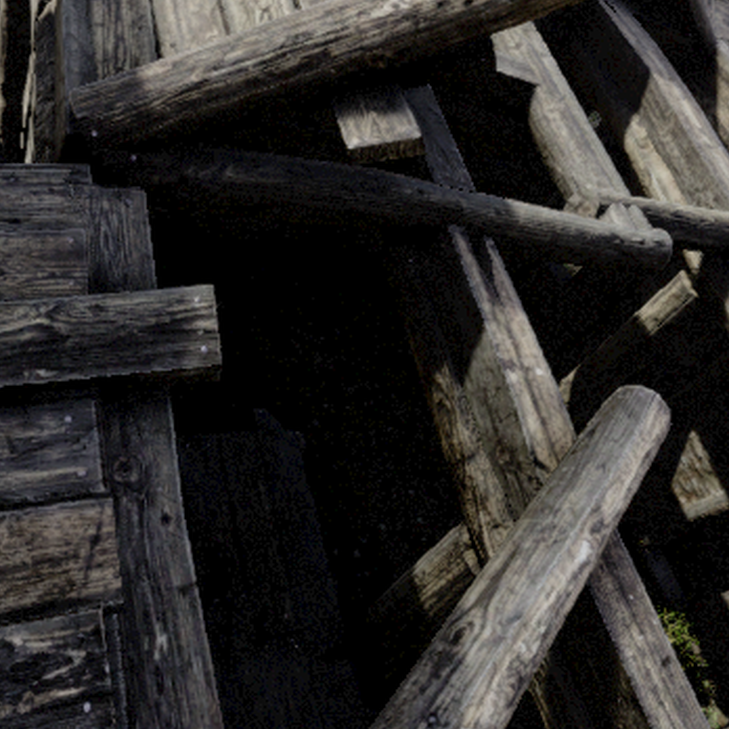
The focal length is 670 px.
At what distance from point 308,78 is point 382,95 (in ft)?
1.50

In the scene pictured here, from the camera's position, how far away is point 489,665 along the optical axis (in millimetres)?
2600

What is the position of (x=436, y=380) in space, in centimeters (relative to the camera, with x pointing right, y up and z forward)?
(53, -14, 483)

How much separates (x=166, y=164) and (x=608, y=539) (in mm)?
3327

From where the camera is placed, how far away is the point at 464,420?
180 inches

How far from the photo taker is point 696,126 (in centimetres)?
806

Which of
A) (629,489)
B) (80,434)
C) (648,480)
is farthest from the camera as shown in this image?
(648,480)

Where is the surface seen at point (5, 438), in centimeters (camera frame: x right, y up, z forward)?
(-152, -33, 291)

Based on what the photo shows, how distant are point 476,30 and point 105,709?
3.89 meters

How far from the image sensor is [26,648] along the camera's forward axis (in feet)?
7.73

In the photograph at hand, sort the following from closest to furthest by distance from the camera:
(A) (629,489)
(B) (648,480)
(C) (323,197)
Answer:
1. (A) (629,489)
2. (C) (323,197)
3. (B) (648,480)

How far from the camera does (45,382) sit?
3.00 meters

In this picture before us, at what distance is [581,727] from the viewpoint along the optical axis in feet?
11.5

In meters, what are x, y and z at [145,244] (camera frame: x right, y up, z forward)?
(-1.17, 0.63, 3.78)

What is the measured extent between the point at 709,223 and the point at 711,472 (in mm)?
5104

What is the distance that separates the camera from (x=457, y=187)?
206 inches

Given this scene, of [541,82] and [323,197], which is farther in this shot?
[541,82]

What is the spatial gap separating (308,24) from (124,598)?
316cm

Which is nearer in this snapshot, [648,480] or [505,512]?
[505,512]

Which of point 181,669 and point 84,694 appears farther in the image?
point 181,669

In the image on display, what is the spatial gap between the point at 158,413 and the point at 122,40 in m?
2.73

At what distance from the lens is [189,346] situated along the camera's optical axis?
10.5 ft

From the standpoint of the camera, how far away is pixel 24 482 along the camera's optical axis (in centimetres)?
281
